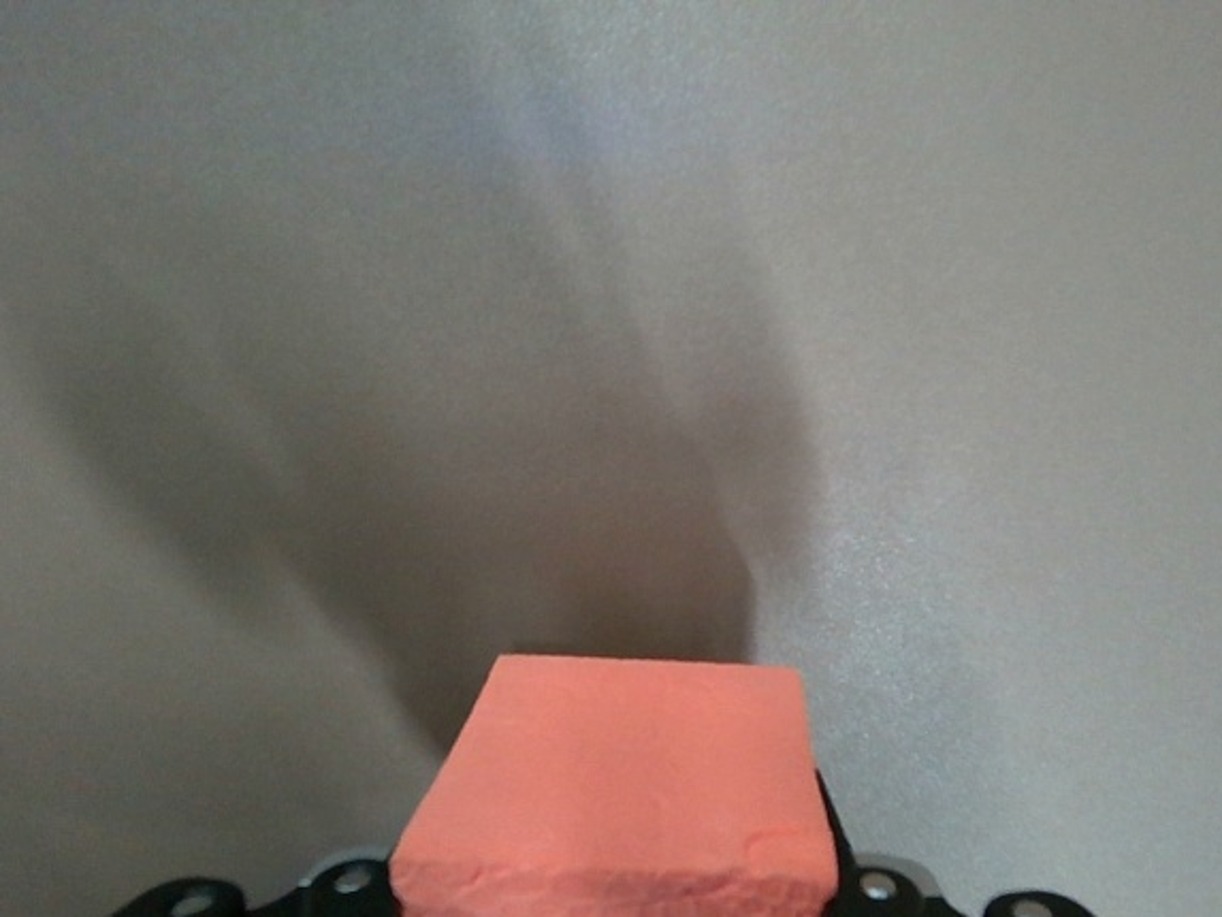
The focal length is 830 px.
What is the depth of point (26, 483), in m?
0.165
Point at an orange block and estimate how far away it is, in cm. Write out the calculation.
Pixel: (613, 854)
Endpoints: (402, 839), (830, 839)
Span in pixels = 830 - 402 = 428 px
Actual span ~ 5.9 cm
Distance = focal length * actual span / span in pixels = 830 * 5.9 / 428 = 11.4 cm
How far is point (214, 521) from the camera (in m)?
0.169
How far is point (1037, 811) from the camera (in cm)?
19.9
